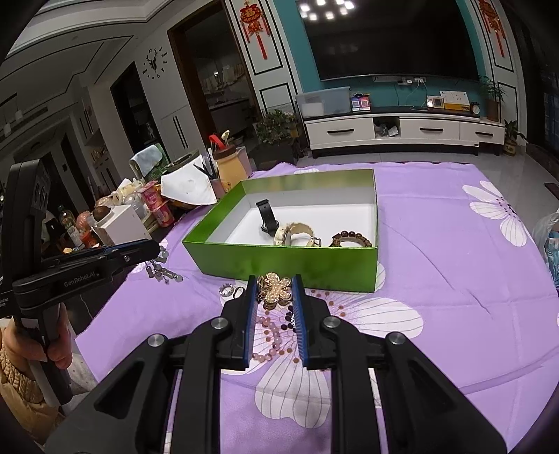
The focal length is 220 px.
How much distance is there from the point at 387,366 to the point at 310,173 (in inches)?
14.37

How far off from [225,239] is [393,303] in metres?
0.313

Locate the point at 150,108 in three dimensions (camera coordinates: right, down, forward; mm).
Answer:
(-1877, -1765, 2443)

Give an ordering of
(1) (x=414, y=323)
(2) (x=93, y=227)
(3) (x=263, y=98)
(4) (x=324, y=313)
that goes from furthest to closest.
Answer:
(3) (x=263, y=98)
(2) (x=93, y=227)
(1) (x=414, y=323)
(4) (x=324, y=313)

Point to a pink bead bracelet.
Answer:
(275, 335)

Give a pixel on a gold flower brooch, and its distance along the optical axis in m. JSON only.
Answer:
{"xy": [275, 290], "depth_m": 0.130}

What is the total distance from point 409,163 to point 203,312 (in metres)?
0.586

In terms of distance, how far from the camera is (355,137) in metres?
1.663

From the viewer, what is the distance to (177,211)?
612mm

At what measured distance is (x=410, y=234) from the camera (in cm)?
29.1

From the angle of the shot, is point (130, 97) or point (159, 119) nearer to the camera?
point (159, 119)

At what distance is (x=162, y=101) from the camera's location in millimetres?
2317

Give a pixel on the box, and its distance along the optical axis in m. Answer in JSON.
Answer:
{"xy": [287, 262], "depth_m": 0.250}

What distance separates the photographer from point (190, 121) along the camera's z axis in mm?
2426

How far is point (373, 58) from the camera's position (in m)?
1.340

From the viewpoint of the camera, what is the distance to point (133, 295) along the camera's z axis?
343mm

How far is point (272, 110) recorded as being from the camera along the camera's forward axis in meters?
2.035

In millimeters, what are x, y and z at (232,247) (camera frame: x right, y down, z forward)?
(-55, 25, 268)

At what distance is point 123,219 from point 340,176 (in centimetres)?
50.1

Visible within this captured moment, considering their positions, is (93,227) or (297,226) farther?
(93,227)
